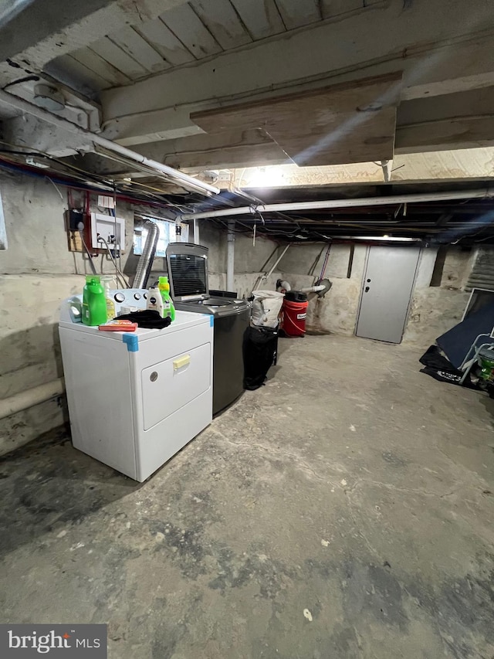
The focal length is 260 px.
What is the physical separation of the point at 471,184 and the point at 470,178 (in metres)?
0.39

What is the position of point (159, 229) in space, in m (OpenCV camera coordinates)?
(-0.87, -0.99, 2.56)

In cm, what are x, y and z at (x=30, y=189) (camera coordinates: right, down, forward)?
(-141, -91, 169)

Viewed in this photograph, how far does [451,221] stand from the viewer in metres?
2.93

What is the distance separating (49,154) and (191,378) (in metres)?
1.53

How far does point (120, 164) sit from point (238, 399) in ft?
7.06

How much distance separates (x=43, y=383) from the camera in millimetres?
1898

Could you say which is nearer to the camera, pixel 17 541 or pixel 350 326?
pixel 17 541

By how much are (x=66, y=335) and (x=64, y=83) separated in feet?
4.17

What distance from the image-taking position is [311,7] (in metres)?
0.71

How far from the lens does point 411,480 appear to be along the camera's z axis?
1725mm

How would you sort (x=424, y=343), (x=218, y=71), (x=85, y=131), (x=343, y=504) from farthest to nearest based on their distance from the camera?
1. (x=424, y=343)
2. (x=343, y=504)
3. (x=85, y=131)
4. (x=218, y=71)

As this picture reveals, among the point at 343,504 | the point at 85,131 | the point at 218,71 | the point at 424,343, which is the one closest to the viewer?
the point at 218,71

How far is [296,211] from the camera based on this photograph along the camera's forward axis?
2.81 m

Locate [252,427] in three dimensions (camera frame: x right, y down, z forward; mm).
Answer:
(49, 831, 2193)

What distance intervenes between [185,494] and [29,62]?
6.43ft

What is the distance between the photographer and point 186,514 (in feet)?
4.66

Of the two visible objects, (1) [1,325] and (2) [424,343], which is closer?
(1) [1,325]

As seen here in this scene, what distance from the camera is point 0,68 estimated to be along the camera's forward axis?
31.5 inches

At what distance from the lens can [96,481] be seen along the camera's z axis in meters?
1.60

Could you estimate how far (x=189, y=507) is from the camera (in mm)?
1456

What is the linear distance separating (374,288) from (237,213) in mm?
3185

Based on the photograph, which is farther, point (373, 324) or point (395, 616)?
point (373, 324)
